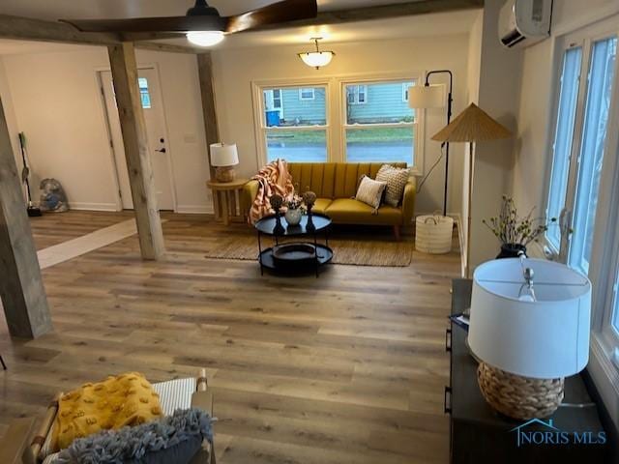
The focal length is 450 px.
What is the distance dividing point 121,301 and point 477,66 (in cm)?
359

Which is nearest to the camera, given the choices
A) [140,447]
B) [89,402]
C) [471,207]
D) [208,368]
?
[140,447]

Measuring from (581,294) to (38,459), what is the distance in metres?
1.78

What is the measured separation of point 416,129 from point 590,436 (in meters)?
4.61

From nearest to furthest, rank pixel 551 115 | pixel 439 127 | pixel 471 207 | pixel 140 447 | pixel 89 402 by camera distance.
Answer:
pixel 140 447 < pixel 89 402 < pixel 551 115 < pixel 471 207 < pixel 439 127

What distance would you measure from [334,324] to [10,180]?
99.1 inches

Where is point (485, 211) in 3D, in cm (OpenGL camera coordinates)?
(139, 17, -356)

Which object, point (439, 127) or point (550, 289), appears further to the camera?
point (439, 127)

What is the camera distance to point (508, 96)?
3244mm

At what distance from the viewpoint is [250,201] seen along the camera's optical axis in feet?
17.7

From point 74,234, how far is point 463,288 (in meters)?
5.36

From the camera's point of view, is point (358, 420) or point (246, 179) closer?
point (358, 420)

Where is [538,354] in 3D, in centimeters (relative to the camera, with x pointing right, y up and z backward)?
(60, -32, -118)

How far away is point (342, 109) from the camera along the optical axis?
18.9ft

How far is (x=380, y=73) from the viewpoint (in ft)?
18.1

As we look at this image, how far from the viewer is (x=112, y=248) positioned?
536cm

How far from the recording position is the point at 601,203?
5.07ft

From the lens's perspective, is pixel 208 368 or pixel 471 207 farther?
pixel 471 207

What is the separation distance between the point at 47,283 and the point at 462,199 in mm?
4555

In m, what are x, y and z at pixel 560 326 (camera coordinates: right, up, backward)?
(0.64, -0.24, -1.15)

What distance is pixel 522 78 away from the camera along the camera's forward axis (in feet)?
10.2

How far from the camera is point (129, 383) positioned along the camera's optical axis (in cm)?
173

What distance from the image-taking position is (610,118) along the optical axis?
1.51 metres
